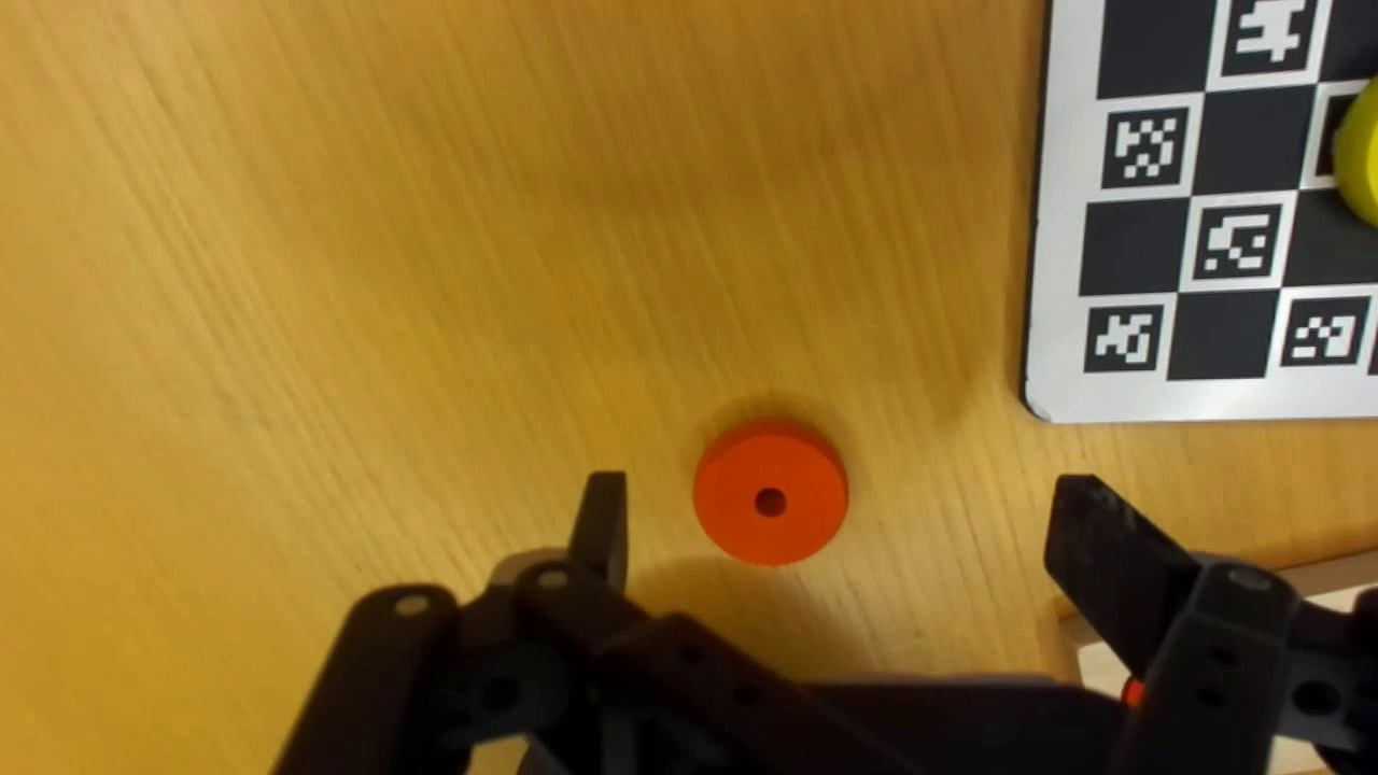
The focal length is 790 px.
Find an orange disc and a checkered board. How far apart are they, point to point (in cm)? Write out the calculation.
Orange disc: pixel (772, 477), depth ≈ 18.6 cm
Checkered board: pixel (1203, 265), depth ≈ 16.6 cm
Difference in the image plane ≈ 10.0 cm
Depth difference = 18.6 - 16.6 = 2.0 cm
Straight-line distance = √(difference in the image plane² + depth difference²) = √(10.0² + 2.0²) = 10.2 cm
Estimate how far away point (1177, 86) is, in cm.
15.6
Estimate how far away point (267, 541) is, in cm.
21.1
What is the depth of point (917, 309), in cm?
18.0
